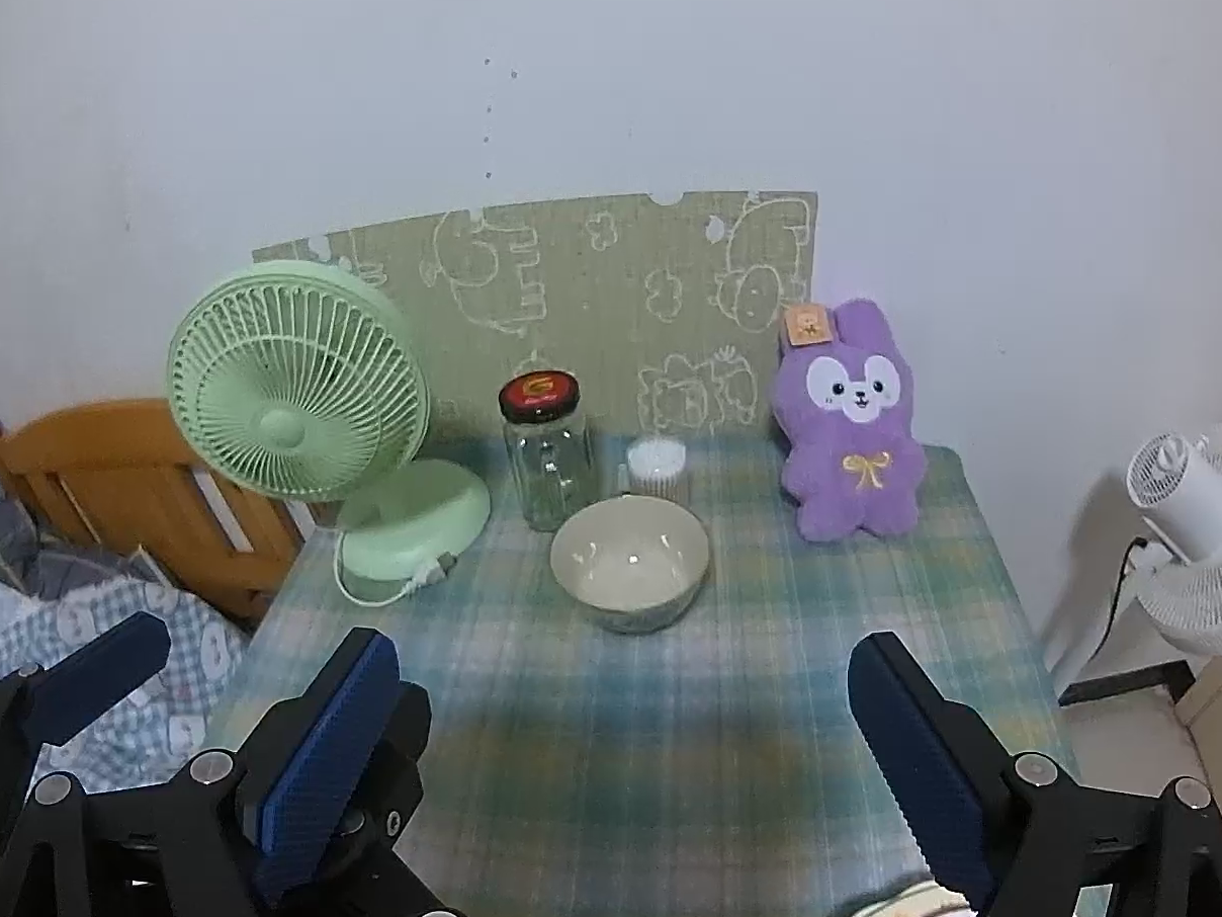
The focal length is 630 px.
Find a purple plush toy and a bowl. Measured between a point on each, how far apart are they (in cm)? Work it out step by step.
Purple plush toy: at (842, 398), depth ~ 52.2 cm
Bowl: at (634, 558), depth ~ 51.2 cm
Difference across the image ~ 22.7 cm
Depth difference = 52.2 - 51.2 = 1.0 cm
Straight-line distance = sqrt(difference across the image**2 + depth difference**2) = sqrt(22.7**2 + 1.0**2) = 22.7 cm
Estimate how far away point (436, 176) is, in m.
0.523
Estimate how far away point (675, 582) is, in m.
0.491
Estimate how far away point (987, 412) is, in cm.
62.3
